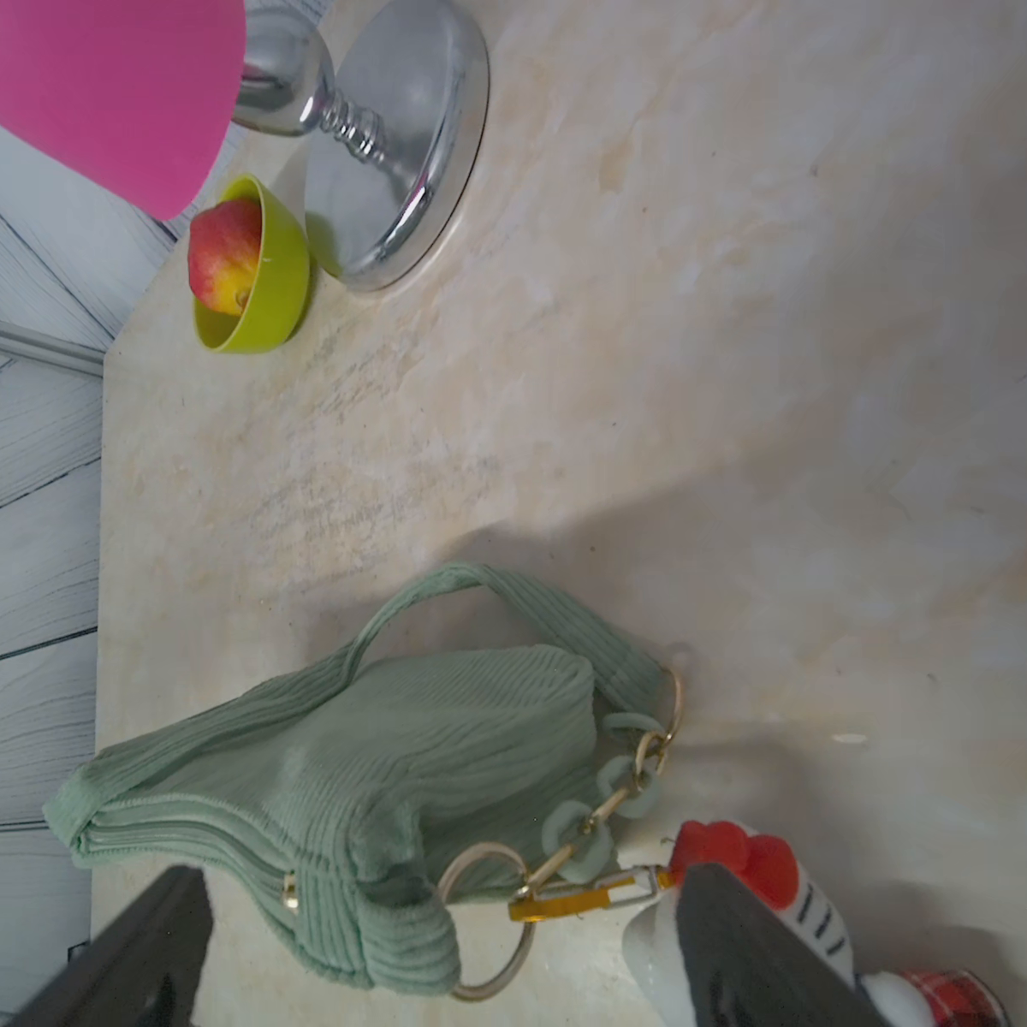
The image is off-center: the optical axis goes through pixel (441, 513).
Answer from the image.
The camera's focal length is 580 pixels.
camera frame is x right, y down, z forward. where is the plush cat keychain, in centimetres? (8.6, 8.1, 15.2)
